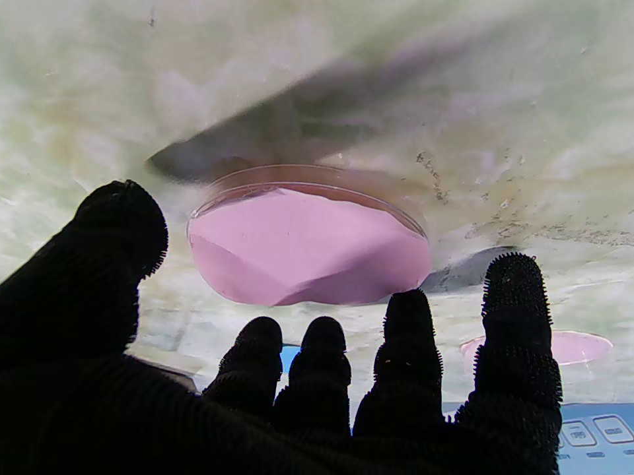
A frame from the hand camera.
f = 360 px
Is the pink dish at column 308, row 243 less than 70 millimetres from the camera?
no
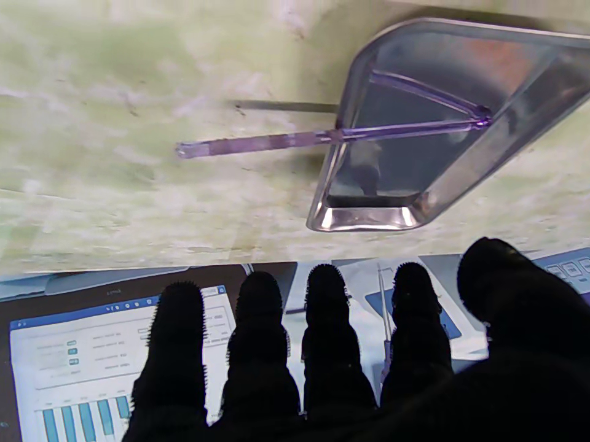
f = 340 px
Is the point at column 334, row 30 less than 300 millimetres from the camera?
yes
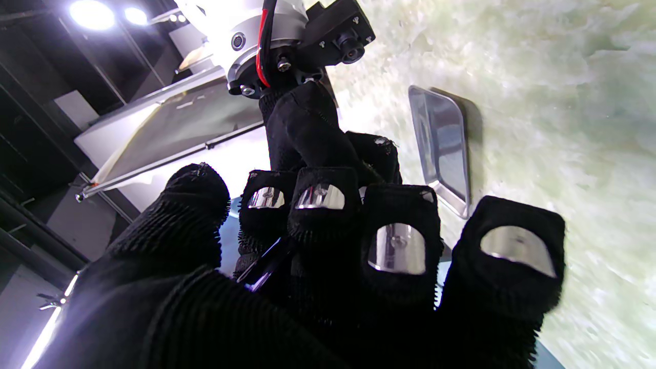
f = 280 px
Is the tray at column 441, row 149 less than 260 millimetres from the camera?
no
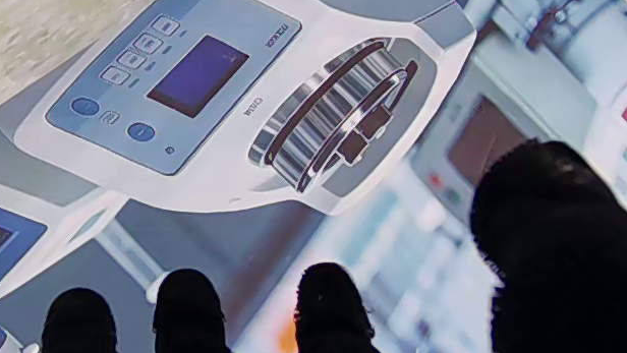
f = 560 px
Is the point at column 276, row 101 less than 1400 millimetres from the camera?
yes
